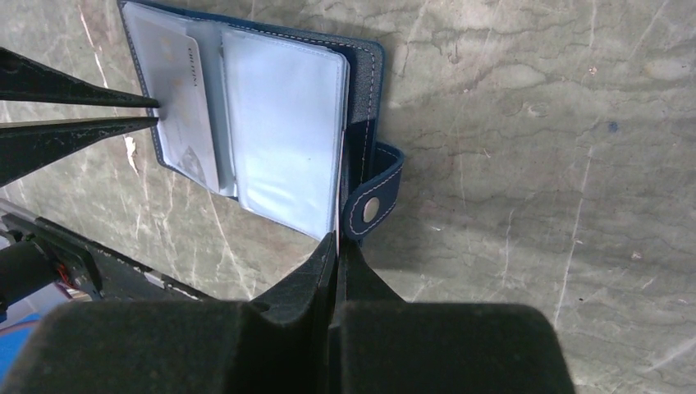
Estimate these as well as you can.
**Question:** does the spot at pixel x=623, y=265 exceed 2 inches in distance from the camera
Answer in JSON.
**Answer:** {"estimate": true}

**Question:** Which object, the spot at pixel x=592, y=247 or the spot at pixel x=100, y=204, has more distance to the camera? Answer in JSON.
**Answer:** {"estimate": "spot at pixel x=100, y=204"}

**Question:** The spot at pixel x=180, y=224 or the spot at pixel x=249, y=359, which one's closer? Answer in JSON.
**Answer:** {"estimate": "spot at pixel x=249, y=359"}

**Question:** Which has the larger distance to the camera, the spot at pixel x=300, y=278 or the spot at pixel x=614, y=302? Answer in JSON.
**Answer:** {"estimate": "spot at pixel x=614, y=302"}

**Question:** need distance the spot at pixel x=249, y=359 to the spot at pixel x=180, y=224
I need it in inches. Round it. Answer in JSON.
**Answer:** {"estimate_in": 11}

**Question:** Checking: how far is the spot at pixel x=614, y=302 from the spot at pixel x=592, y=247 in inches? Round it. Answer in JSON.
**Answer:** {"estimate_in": 1}

